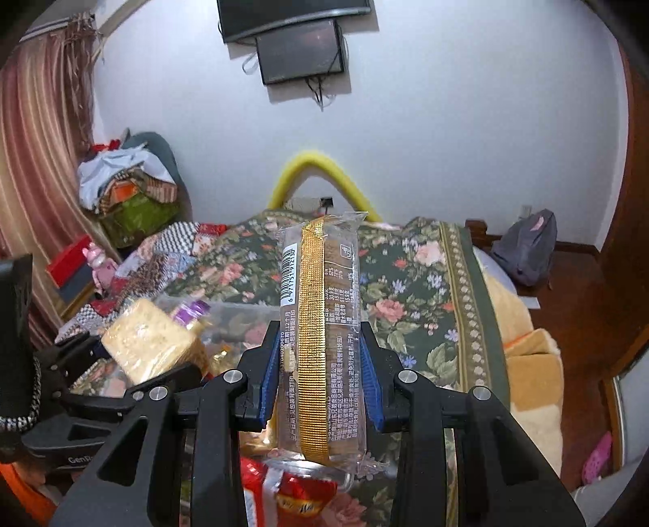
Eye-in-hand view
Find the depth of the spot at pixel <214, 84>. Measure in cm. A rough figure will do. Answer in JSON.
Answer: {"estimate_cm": 102}
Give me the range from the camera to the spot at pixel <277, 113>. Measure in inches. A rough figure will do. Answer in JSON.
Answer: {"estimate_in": 43}
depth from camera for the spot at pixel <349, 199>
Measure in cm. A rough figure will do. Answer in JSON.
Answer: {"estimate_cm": 134}
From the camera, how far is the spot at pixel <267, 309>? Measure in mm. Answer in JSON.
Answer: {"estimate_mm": 246}
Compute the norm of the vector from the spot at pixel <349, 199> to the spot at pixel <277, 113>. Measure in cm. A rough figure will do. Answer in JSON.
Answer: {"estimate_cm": 61}
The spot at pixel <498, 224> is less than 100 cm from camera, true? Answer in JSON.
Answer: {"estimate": false}
